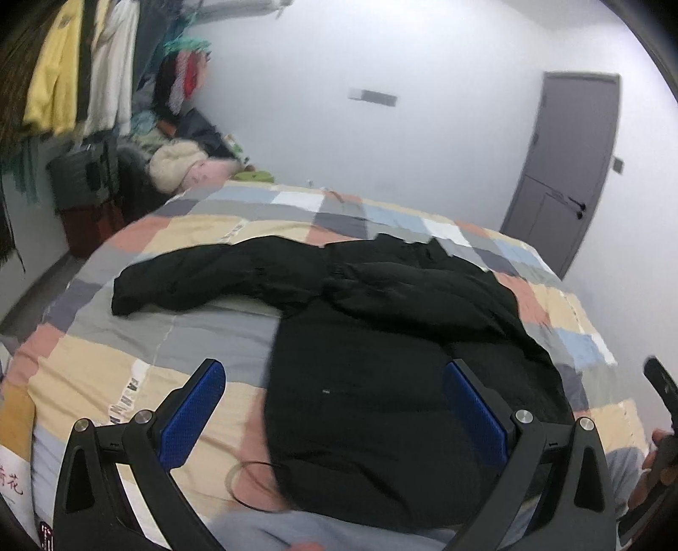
Prompt: Looking at this photo, what's the depth of the surface at column 385, row 398? Measure in centimeters. Format: JSON
Response: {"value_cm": 34.5}

Prompt: 50cm — is the surface at column 409, row 400 closer than that to the camera? Format: JSON
Response: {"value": true}

Prompt: Which is the far one, the surface at column 141, row 142 or the surface at column 501, row 327? Format: JSON
Response: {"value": "surface at column 141, row 142"}

Prompt: If you stretched a string from the surface at column 385, row 398 straight to the surface at column 409, row 400, how long would it be? Measure in centimeters. Format: JSON
Response: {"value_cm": 3.5}

Prompt: Camera-to-surface at column 155, row 108 range? Measure in centimeters. Format: JSON
Response: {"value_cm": 122.4}

Prompt: Which of the surface at column 303, row 100 and the surface at column 325, row 361 is at the greater distance from the camera? Format: JSON
Response: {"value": "surface at column 303, row 100"}

Prompt: Distance between the surface at column 155, row 108 and the surface at column 303, row 100 please
Measure in centimeters. Format: JSON
Response: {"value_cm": 113.8}

